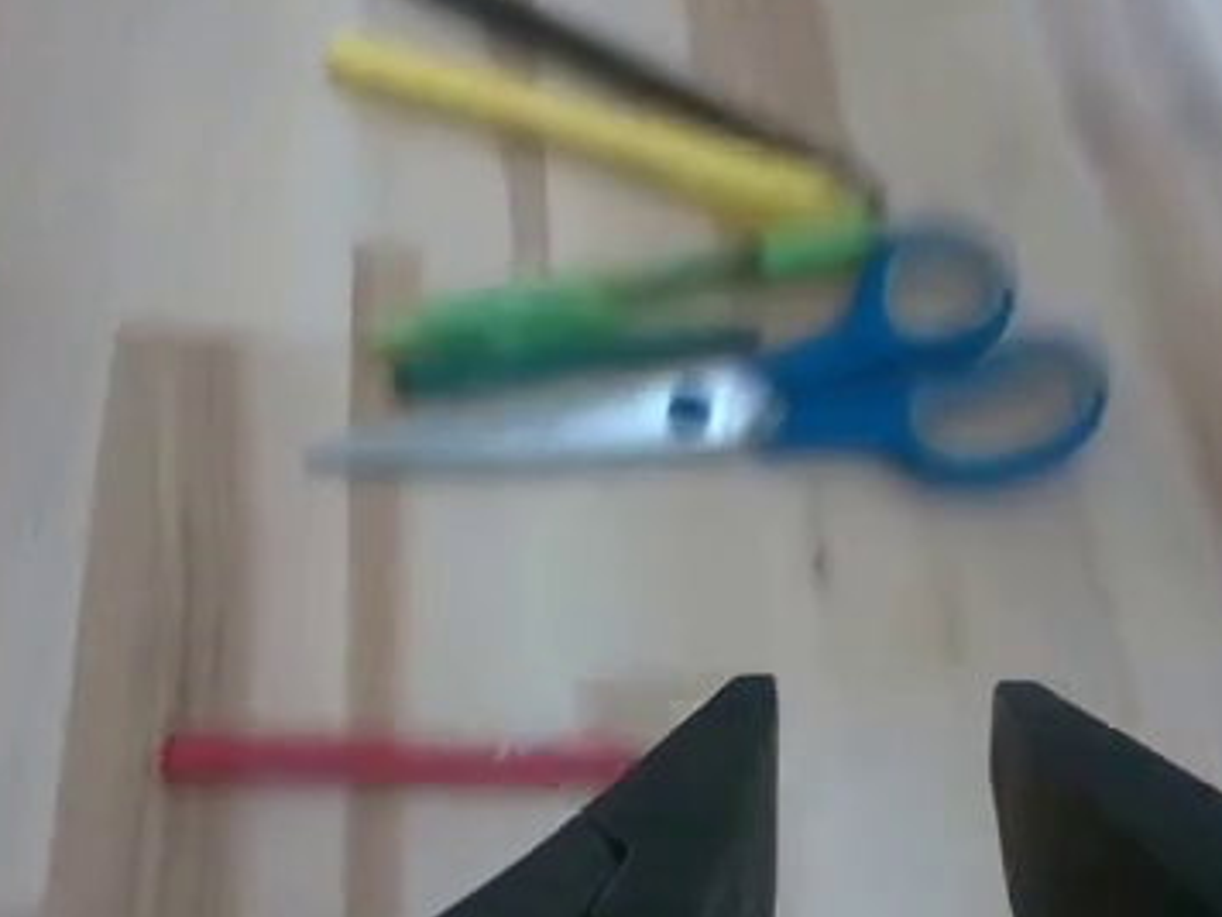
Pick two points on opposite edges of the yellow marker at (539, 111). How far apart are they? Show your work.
True span ≈ 12.8 cm
Opposite edges: (336, 40), (839, 216)
Span in pixels = sqrt((839 - 336)^2 + (216 - 40)^2) = 533 px
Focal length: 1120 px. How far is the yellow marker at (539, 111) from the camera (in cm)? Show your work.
Depth = focal length * true span / span in pixels = 1120 * 12.8 / 533 = 26.9 cm
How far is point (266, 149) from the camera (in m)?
0.248
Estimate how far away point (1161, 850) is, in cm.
7.0
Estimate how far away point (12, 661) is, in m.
0.184
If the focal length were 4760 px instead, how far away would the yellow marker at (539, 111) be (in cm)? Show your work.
Depth = focal length * true span / span in pixels = 4760 * 12.8 / 533 = 114.3 cm
